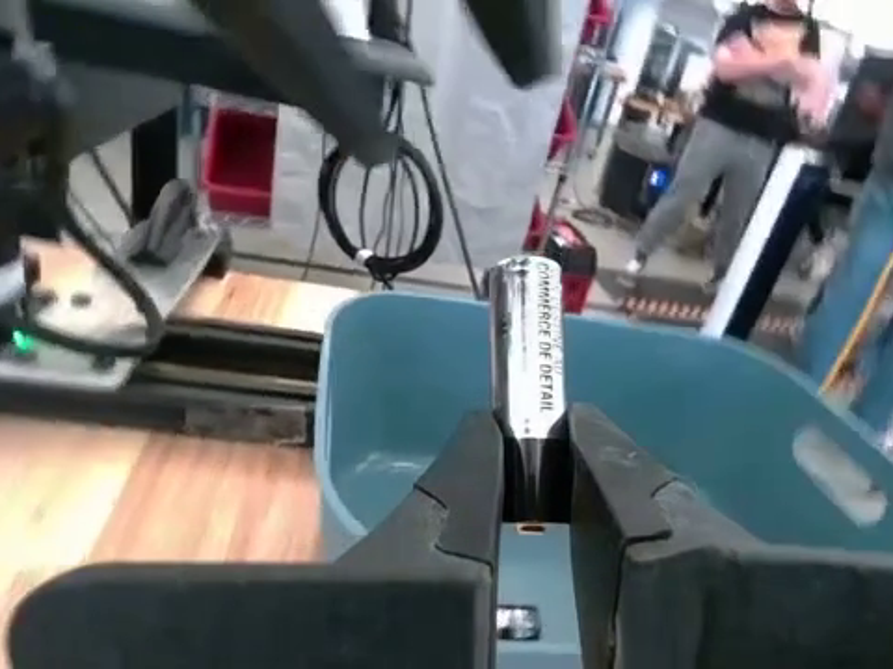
Measured from the camera, what are the coordinates of the silver battery along x right, y down, z forward? Please use centimetres.
=> 1.3, 0.7, 10.7
